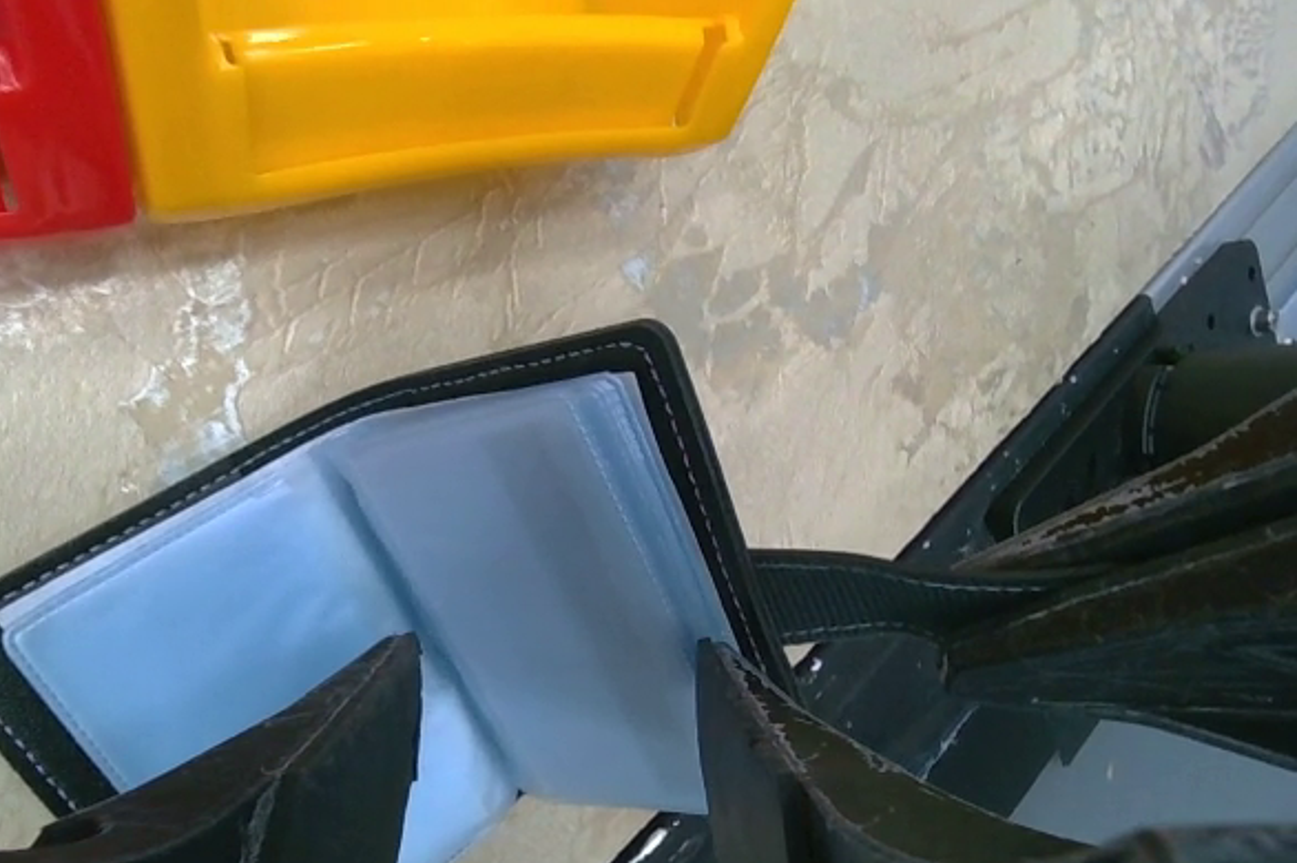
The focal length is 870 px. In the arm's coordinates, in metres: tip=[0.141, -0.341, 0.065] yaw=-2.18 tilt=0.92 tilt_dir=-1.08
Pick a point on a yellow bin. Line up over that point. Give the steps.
Yellow bin: pixel (275, 87)
Spot straight below the gripper: (499, 633)
Error right in the image ≈ -0.044 m
Error up in the image ≈ 0.088 m
Image right, in the arm's axes = (cos(yaw), sin(yaw)) = (cos(-2.18), sin(-2.18)) = (-0.572, -0.820)
Image up, in the arm's axes = (-sin(yaw), cos(yaw)) = (0.820, -0.572)
Move = error right * image right + error up * image up = -0.044 * (-0.572, -0.820) + 0.088 * (0.820, -0.572) = (0.097, -0.014) m
Target = tip + move = (0.141, -0.341) + (0.097, -0.014) = (0.238, -0.355) m
Length of the move = sqrt(0.097^2 + (-0.014)^2) = 0.098 m
Already lined up (within 0.02 m)? 0.098 >= 0.02, so no
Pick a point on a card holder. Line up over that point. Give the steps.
Card holder: pixel (523, 507)
Spot straight below the gripper: (499, 633)
Error right in the image ≈ -0.003 m
Error up in the image ≈ 0.026 m
Image right, in the arm's axes = (cos(yaw), sin(yaw)) = (cos(-2.18), sin(-2.18)) = (-0.572, -0.820)
Image up, in the arm's axes = (-sin(yaw), cos(yaw)) = (0.820, -0.572)
Move = error right * image right + error up * image up = -0.003 * (-0.572, -0.820) + 0.026 * (0.820, -0.572) = (0.023, -0.012) m
Target = tip + move = (0.141, -0.341) + (0.023, -0.012) = (0.164, -0.353) m
Length of the move = sqrt(0.023^2 + (-0.012)^2) = 0.026 m
Already lined up (within 0.02 m)? 0.026 >= 0.02, so no
